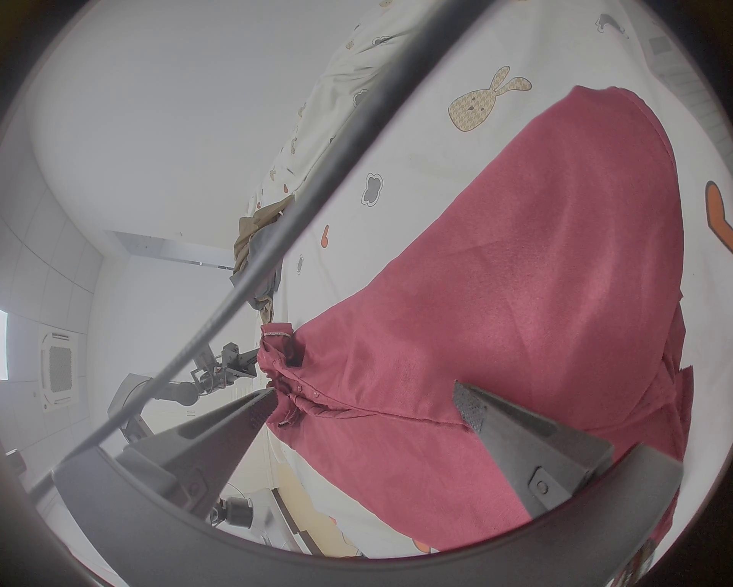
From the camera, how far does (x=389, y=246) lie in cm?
19.7

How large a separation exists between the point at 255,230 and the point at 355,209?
50.0 cm

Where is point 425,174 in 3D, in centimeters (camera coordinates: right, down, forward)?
(5.6, -11.1, 16.3)

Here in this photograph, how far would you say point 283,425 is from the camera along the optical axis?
323 millimetres

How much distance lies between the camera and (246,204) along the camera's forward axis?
1316mm

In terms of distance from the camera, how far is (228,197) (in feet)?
3.974

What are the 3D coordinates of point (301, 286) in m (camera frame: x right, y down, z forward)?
(-0.143, -0.017, 0.424)

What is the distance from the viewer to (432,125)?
160 mm

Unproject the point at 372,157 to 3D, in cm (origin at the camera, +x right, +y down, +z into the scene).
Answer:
(0.9, -19.4, 24.8)

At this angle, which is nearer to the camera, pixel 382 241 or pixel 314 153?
pixel 382 241

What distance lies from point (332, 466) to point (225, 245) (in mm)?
2371

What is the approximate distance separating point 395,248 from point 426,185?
6.5 cm

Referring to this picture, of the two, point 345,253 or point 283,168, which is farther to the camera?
point 283,168

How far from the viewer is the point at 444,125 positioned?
14.8 cm

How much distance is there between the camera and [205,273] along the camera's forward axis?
2.923 m

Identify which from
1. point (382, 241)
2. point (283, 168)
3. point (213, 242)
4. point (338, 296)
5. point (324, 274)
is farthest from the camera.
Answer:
point (213, 242)

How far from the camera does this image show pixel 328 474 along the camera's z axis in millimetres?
205

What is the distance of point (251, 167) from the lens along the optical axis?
0.993 metres

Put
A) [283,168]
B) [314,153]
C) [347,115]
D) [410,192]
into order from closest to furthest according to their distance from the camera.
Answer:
[410,192], [347,115], [314,153], [283,168]

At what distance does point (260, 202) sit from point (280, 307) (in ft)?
2.787

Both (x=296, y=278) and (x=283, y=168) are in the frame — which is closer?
(x=296, y=278)

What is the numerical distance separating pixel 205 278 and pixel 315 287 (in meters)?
3.729

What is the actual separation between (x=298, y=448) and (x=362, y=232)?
0.386 meters
